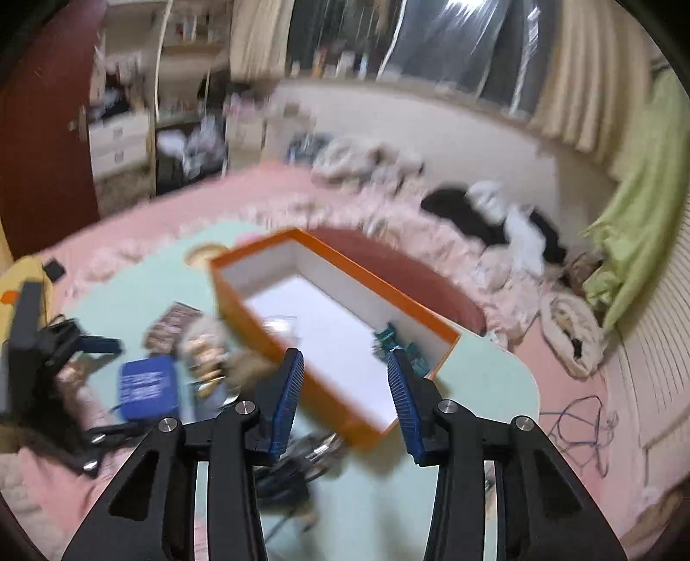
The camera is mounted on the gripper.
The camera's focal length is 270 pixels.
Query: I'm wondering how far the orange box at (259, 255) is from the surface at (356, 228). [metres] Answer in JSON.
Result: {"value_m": 0.366}
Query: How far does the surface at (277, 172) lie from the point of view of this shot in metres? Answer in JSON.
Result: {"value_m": 1.291}
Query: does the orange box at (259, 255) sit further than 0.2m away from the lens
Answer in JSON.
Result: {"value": true}
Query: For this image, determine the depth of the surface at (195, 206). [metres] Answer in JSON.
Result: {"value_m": 0.852}
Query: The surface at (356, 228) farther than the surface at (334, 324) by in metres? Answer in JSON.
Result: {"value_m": 0.331}
